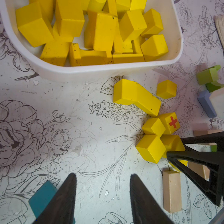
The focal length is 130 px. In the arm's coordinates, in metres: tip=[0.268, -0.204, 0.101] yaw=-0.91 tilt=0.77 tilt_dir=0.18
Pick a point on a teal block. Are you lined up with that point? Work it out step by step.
Teal block: pixel (42, 195)
Where the gripper would land if lowered straight down: (77, 160)
Offset right in the picture ≈ -0.041 m
Offset up in the picture ≈ -0.034 m
Picture right, in the arm's axes = (cos(yaw), sin(yaw)) = (cos(-0.91), sin(-0.91)) = (0.614, -0.790)
Picture up, in the arm's axes = (-sin(yaw), cos(yaw)) = (0.790, 0.614)
Move = offset right × picture right + offset up × picture up = -0.041 × (0.614, -0.790) + (-0.034) × (0.790, 0.614) = (-0.052, 0.012) m
Goal = tip + move = (0.268, -0.204) + (-0.052, 0.012) = (0.216, -0.192) m
Distance to move = √((-0.052)² + 0.012²) = 0.053 m
Lined up (within 0.02 m)? 0.053 ≥ 0.02, so no
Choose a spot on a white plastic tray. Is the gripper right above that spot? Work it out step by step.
White plastic tray: pixel (95, 70)
Where the gripper would land if lowered straight down: (77, 160)
Offset right in the picture ≈ 0.001 m
Offset up in the picture ≈ 0.096 m
Picture right, in the arm's axes = (cos(yaw), sin(yaw)) = (cos(-0.91), sin(-0.91)) = (0.614, -0.790)
Picture up, in the arm's axes = (-sin(yaw), cos(yaw)) = (0.790, 0.614)
Move = offset right × picture right + offset up × picture up = 0.001 × (0.614, -0.790) + 0.096 × (0.790, 0.614) = (0.076, 0.058) m
Goal = tip + move = (0.268, -0.204) + (0.076, 0.058) = (0.344, -0.146) m
Distance to move = √(0.076² + 0.058²) = 0.096 m
Lined up (within 0.02 m)? 0.096 ≥ 0.02, so no
